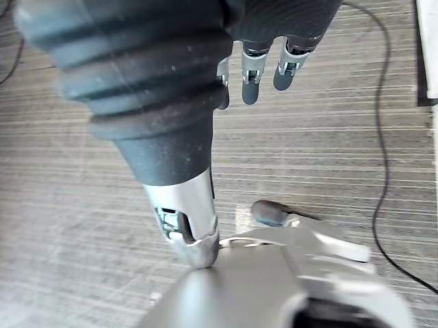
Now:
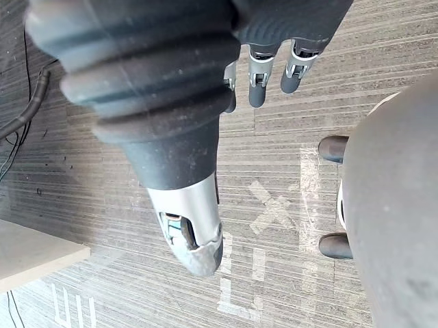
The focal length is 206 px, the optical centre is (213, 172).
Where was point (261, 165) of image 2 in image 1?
hidden
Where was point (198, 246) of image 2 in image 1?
on the gripper
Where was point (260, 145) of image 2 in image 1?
hidden
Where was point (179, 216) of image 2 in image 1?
on the gripper
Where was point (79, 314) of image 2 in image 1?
out of view
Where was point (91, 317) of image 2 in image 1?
out of view
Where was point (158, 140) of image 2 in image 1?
moved
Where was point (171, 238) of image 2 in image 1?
on the gripper
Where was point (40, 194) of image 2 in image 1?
out of view
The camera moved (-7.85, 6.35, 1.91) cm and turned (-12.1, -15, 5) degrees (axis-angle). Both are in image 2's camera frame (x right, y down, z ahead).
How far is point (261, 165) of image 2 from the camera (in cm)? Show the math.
Same point in image 1: hidden, so can't triangulate
Depth by eye ≈ 60.9 cm
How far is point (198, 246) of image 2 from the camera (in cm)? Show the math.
Same point in image 1: it moves with the camera, so can't triangulate
Depth by eye ≈ 5.9 cm
